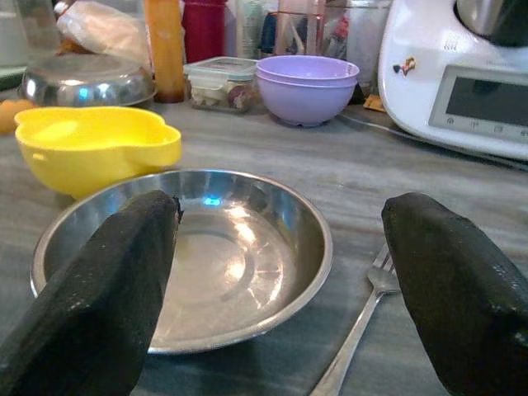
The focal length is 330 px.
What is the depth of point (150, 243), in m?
0.075
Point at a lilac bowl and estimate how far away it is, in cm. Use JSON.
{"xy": [303, 105], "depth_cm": 43.6}
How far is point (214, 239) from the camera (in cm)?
23.3
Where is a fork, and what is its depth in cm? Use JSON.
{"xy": [382, 274], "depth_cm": 21.4}
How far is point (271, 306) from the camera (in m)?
0.178
